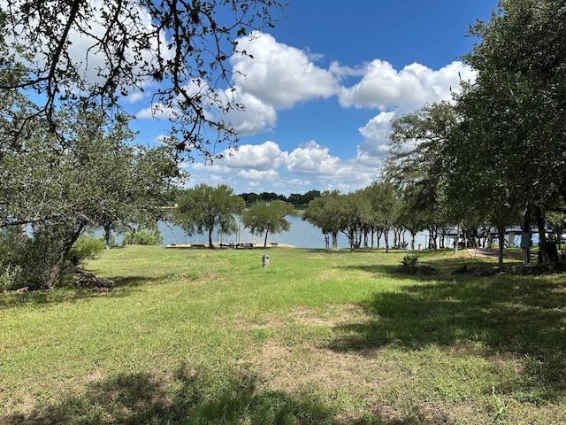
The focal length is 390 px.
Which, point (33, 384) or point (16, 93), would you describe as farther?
point (16, 93)

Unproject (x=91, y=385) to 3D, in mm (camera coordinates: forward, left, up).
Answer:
(5473, 2687, -2426)

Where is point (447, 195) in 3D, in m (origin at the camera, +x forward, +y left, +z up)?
(12.55, -5.31, 0.56)

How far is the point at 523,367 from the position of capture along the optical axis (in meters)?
5.59

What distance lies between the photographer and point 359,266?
21.6 metres

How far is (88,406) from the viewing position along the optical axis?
4.84m

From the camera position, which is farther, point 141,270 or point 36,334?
point 141,270

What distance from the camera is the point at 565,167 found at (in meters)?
7.64

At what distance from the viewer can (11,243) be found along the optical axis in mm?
14430

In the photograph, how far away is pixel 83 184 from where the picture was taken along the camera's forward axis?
12.3 meters

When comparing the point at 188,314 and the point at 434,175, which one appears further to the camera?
the point at 434,175

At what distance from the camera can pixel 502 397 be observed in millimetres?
4711

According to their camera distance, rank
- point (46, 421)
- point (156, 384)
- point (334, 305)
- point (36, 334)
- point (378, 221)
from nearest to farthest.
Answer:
point (46, 421) → point (156, 384) → point (36, 334) → point (334, 305) → point (378, 221)

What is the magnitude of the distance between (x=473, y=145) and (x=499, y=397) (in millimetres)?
6452

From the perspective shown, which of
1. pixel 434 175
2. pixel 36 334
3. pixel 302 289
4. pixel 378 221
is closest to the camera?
pixel 36 334

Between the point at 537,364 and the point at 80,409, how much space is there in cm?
621

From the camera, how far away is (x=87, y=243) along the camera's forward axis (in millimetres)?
19438

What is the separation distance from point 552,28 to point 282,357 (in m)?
8.79

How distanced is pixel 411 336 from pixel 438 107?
47.0 ft

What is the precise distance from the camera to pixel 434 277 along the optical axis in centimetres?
1633

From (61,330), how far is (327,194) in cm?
4957

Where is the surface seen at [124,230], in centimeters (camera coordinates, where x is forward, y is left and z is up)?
(1541, 627, -72)

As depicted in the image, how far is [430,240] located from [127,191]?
161 feet
